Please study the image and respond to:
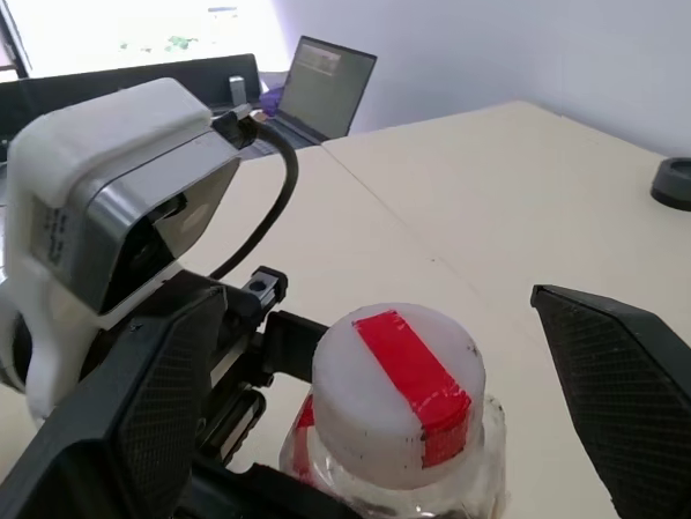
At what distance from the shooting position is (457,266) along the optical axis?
425mm

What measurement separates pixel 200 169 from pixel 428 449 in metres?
0.076

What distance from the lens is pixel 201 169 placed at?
4.00 inches

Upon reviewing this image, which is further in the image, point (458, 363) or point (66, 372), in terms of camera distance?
point (66, 372)

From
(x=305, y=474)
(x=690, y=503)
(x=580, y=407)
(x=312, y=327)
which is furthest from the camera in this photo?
(x=312, y=327)

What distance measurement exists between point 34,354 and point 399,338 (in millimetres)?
101

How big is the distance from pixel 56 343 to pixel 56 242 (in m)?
0.038

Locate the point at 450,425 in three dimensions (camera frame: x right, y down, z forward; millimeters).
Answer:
(20, 32, 87)

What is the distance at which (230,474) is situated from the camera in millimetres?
108

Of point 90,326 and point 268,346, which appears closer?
point 90,326

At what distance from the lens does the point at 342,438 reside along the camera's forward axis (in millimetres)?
94

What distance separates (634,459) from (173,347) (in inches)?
2.94

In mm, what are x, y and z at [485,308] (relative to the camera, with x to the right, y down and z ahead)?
(115, 40, 376)

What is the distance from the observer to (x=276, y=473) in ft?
0.349

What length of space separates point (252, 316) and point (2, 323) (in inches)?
2.93

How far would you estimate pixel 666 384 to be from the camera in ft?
0.211

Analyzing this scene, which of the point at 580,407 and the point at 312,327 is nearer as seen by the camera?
the point at 580,407

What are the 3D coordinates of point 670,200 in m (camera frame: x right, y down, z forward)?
(0.349, -0.063, 0.492)

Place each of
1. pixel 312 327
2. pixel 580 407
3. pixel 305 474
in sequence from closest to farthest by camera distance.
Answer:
pixel 580 407, pixel 305 474, pixel 312 327

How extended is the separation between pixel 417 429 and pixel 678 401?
41mm

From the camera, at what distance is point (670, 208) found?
0.490m

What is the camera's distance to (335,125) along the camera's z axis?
3.086 feet

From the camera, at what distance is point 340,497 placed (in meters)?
0.104
